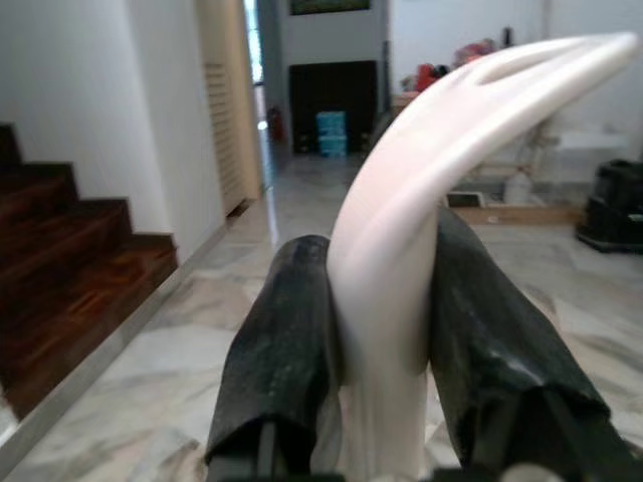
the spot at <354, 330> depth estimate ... 71 mm
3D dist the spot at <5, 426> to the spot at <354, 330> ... 1229 mm
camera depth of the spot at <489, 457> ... 83 mm
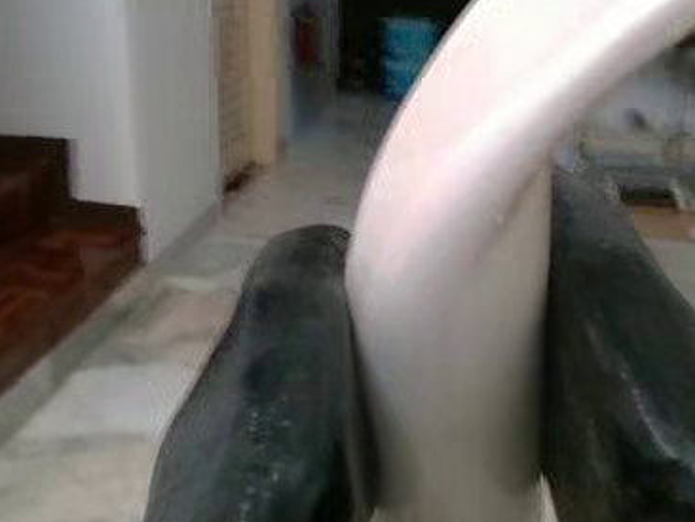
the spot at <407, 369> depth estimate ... 70 mm
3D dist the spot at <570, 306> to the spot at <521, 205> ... 10 mm
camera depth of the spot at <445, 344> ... 68 mm
